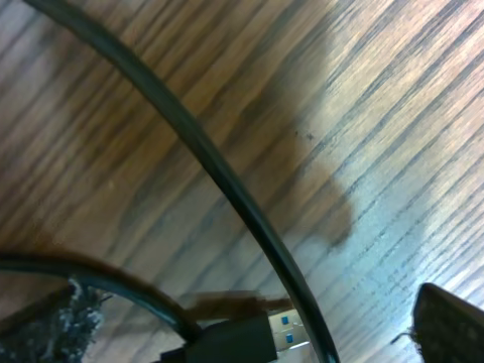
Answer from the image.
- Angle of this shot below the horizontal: 66°
